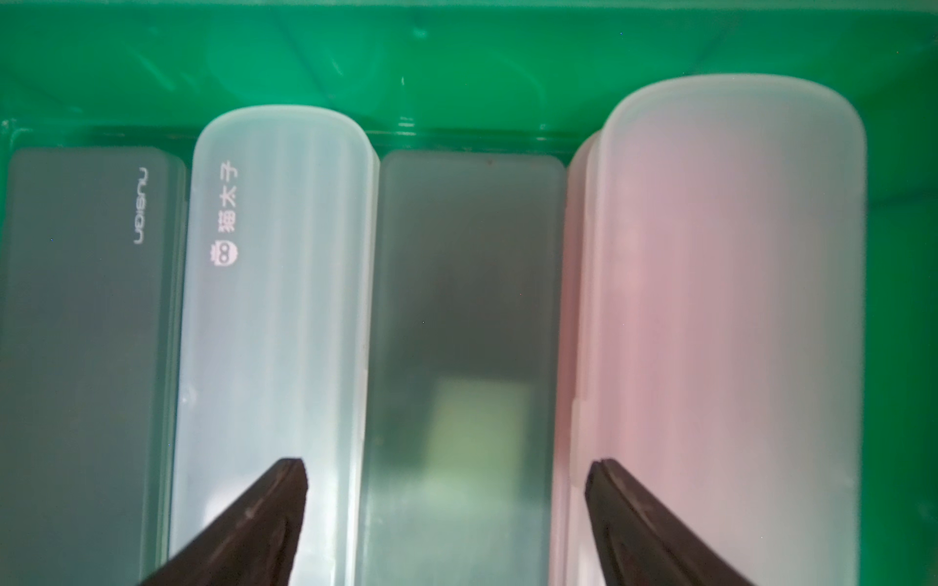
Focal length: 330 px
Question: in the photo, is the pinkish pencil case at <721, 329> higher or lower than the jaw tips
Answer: Higher

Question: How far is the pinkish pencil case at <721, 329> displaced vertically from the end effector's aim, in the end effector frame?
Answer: Up 0.032 meters

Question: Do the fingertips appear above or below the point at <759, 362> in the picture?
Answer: Below

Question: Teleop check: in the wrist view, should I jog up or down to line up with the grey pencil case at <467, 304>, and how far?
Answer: Up 0.031 meters

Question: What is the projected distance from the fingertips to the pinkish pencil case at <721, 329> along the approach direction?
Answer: Around 0.026 meters

